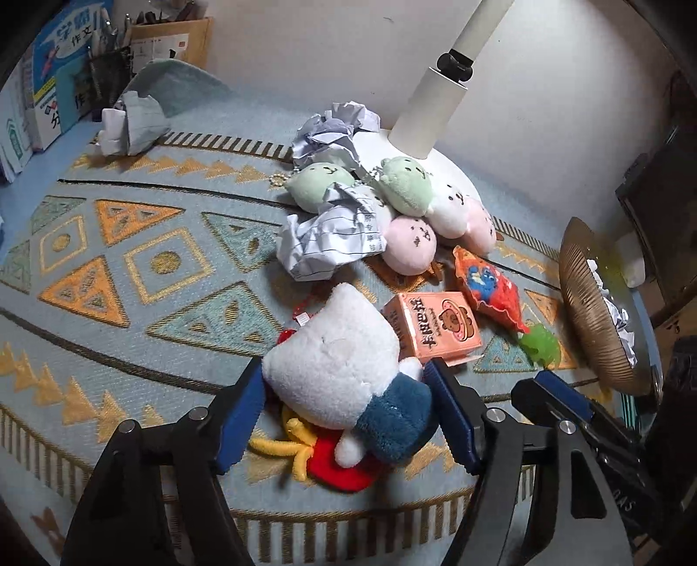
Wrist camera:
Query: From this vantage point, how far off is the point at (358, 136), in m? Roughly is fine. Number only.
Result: 0.25
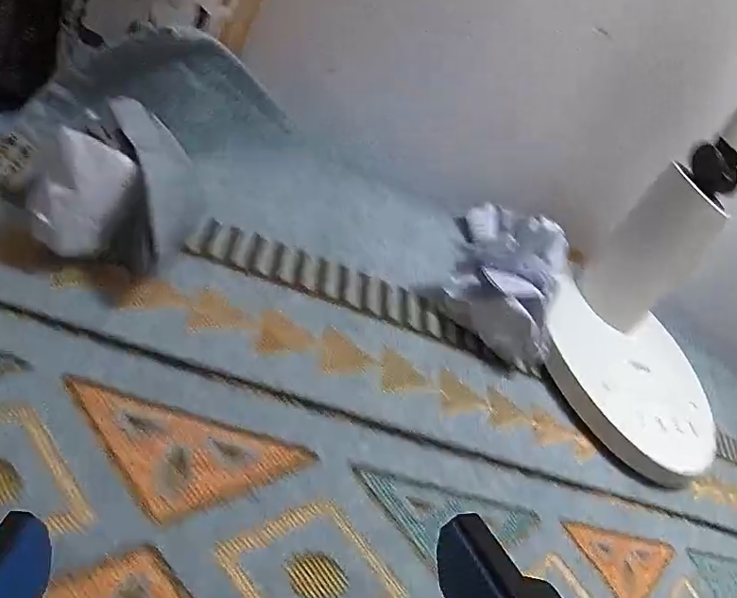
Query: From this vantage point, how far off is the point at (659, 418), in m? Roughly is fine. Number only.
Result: 0.30
